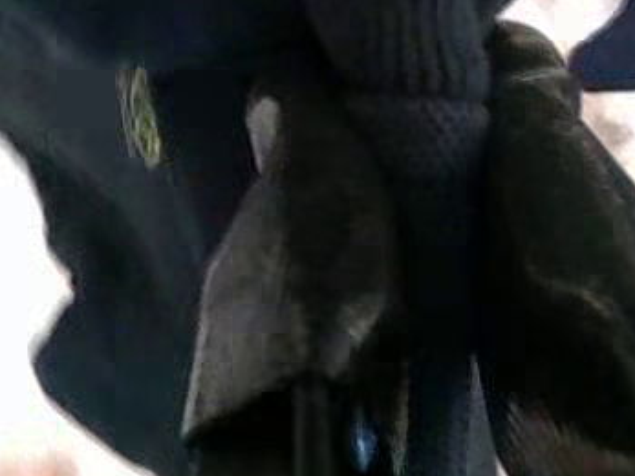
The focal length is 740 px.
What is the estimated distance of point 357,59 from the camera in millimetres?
66

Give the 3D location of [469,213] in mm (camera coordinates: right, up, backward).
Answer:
(14, 2, -68)

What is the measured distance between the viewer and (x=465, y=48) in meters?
0.07

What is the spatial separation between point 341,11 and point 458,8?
0.034ft

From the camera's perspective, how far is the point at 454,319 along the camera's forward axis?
7.1 cm

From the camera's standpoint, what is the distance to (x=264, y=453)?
0.07 m

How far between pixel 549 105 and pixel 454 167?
0.038 feet

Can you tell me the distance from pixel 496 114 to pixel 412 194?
0.01 meters

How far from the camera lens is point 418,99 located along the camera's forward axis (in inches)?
2.61

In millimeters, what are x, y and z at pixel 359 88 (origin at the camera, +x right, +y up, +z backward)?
(4, 14, -69)

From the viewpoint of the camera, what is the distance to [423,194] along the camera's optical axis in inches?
2.65

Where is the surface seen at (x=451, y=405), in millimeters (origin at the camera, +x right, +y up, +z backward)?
(13, -16, -76)

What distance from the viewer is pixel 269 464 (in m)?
0.07

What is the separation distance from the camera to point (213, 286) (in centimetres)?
6.9

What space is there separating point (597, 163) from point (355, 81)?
0.076 feet

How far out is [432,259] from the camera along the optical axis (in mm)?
69
